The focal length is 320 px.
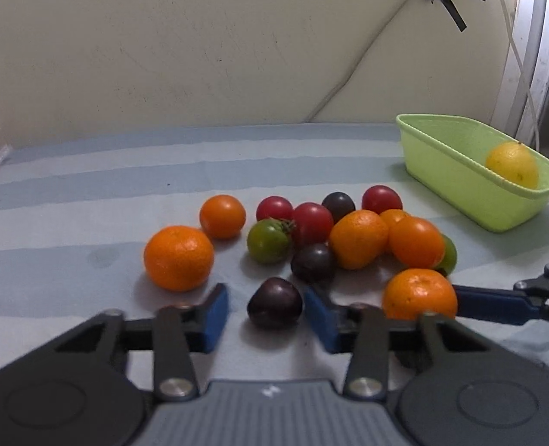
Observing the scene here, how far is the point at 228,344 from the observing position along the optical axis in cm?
14.5

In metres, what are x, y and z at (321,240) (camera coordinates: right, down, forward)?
(0.028, 0.011, 0.191)

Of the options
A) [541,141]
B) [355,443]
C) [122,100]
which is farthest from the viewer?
[541,141]

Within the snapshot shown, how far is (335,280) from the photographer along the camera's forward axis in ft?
0.601

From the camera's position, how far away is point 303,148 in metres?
0.346

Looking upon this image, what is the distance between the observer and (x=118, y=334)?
0.079 metres

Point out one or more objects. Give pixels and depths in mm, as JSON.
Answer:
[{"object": "striped cloth", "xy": [48, 257], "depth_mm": 175}, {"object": "dark plum", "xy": [274, 303], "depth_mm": 145}]

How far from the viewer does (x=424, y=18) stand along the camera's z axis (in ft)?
1.247

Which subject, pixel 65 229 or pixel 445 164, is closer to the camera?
pixel 65 229

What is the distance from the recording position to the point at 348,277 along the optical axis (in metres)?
0.185

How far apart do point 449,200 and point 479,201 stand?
37mm

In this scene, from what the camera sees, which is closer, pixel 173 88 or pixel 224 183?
pixel 224 183

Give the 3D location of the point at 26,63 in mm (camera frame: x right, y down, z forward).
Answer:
(-310, -198, 273)

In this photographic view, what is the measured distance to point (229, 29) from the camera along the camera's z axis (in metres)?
0.338

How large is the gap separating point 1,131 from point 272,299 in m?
0.432

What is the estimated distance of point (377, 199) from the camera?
0.217 metres

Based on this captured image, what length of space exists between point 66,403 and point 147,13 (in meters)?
0.391

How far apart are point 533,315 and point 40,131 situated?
20.17 inches
